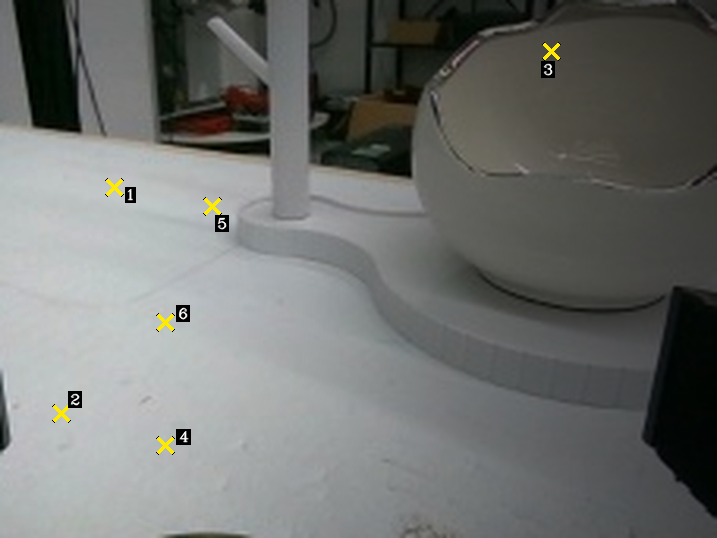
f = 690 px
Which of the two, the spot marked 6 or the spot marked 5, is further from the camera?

The spot marked 5.

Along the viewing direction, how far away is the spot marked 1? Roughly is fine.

46cm.

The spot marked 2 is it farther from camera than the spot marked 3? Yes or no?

No.

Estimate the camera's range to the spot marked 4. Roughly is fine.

21cm.

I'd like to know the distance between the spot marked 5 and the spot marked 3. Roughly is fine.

21cm.

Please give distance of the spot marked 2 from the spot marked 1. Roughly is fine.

27cm.

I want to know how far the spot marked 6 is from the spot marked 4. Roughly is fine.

8cm.

